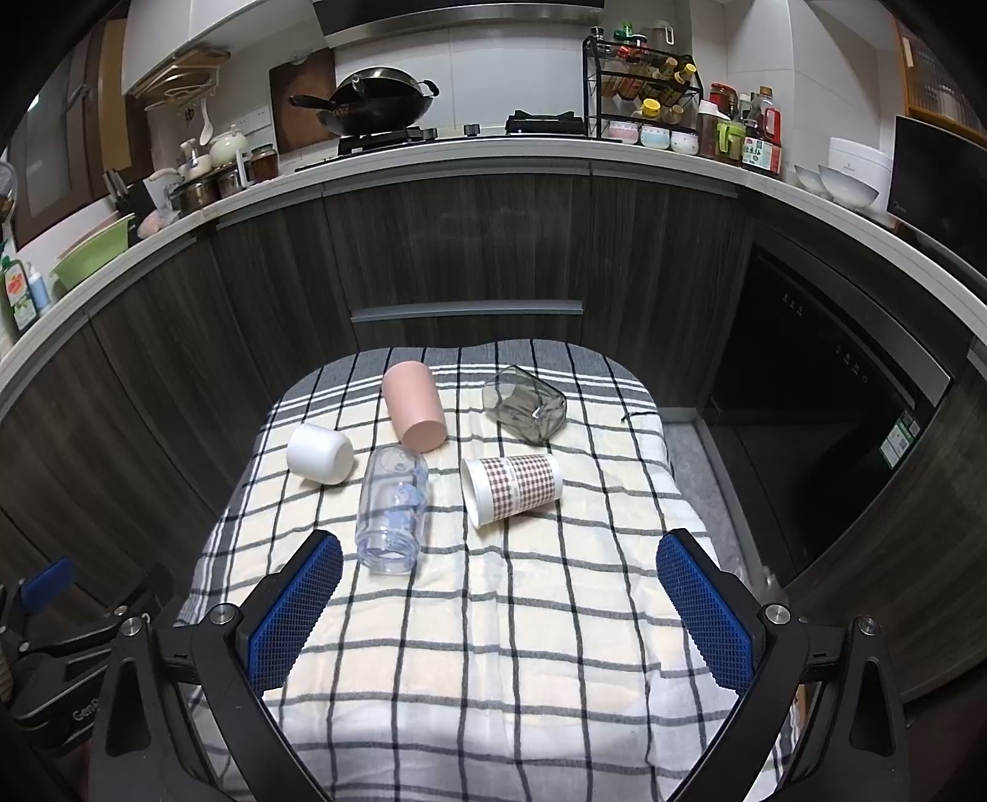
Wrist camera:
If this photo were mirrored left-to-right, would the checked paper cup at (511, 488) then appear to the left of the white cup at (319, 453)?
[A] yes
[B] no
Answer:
A
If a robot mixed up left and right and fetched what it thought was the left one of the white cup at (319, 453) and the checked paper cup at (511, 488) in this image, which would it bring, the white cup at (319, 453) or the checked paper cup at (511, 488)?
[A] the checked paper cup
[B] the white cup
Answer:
A
